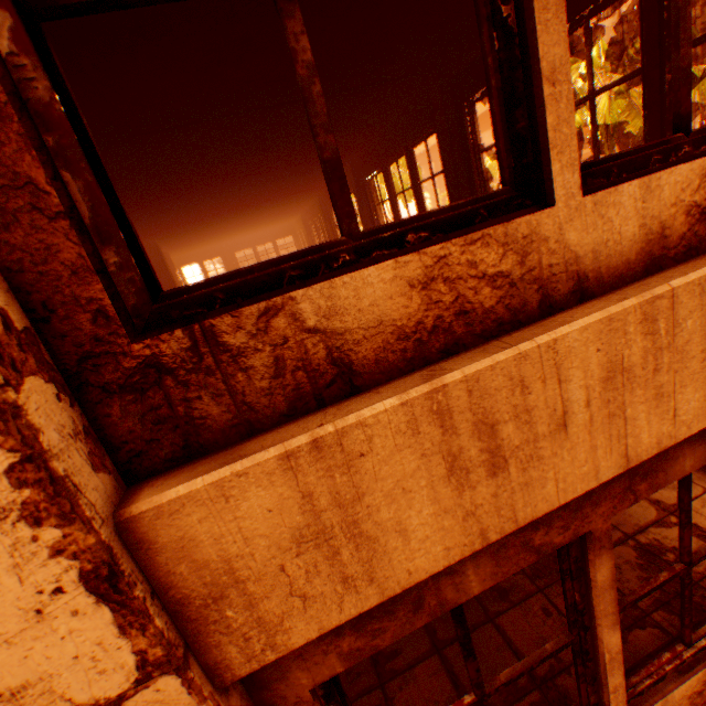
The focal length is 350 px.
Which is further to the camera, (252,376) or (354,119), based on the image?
(354,119)

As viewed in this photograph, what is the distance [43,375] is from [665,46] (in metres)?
5.07

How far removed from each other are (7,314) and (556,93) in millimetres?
1619

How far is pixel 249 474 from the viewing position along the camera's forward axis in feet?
3.13

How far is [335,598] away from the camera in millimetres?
1126

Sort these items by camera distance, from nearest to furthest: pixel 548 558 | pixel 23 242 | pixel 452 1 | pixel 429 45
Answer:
pixel 23 242 < pixel 548 558 < pixel 452 1 < pixel 429 45

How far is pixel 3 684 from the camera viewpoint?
823 millimetres

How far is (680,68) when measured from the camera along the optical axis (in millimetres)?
1320

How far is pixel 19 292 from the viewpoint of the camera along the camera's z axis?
83 centimetres

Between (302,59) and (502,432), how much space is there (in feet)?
4.14

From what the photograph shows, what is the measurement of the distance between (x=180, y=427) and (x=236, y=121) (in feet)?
19.3

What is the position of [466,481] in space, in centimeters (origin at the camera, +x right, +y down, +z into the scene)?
(38, 43, 117)

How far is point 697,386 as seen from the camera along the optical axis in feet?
4.62

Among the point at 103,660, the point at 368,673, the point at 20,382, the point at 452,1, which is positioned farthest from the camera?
the point at 452,1

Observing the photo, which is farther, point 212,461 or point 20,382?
point 212,461

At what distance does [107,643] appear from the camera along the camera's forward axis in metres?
0.87

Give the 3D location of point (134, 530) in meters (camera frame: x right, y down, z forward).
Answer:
(-0.56, 0.45, 0.90)

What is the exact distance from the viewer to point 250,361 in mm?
1021

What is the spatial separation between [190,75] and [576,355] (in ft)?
15.6

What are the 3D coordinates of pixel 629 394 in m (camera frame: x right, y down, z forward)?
(1.02, 0.15, 1.31)

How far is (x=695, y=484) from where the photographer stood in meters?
3.88

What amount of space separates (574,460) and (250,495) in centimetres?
114
